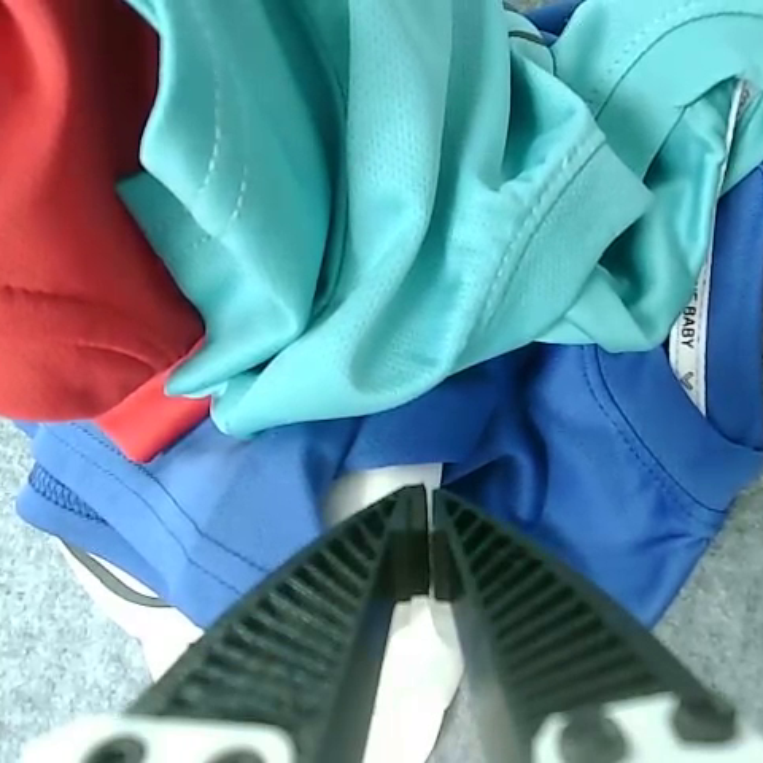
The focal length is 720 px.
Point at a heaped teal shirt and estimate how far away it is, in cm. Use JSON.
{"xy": [390, 194], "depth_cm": 14.1}
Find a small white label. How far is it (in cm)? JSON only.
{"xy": [689, 333], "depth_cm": 21.5}
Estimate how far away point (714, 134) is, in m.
0.190
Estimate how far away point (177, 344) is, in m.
0.163
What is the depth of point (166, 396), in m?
0.182
